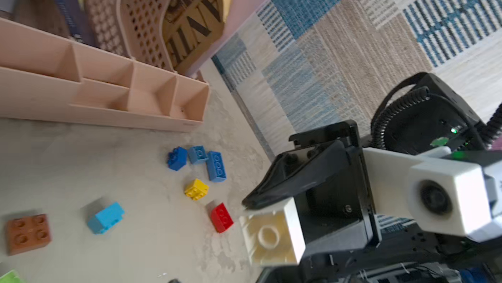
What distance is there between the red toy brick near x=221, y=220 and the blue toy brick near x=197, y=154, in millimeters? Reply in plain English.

About 137 millimetres apart.

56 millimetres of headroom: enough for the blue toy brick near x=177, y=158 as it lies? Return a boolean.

true

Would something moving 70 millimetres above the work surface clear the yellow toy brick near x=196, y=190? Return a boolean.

true

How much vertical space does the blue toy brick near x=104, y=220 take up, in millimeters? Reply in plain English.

Its top is 29 millimetres up.

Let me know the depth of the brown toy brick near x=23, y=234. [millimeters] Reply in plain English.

Maybe 251 millimetres.

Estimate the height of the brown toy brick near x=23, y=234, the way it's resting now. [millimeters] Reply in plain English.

I'd say 21 millimetres.

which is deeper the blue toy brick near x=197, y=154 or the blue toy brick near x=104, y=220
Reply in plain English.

The blue toy brick near x=197, y=154 is the farther one.

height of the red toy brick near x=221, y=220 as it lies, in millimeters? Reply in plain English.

It stands 21 millimetres high.

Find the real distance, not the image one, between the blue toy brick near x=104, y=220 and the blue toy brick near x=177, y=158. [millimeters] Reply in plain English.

Straight line: 160 millimetres.

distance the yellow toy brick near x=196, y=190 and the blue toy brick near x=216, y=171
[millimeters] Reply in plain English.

Around 78 millimetres, point to point.

